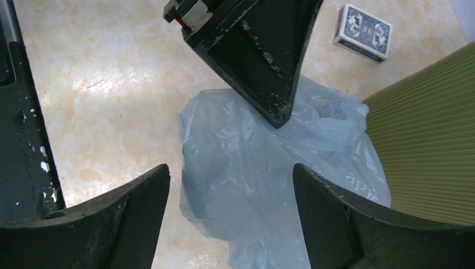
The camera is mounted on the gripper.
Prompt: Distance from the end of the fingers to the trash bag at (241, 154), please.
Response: The trash bag at (241, 154) sits 12mm from the gripper's fingertips.

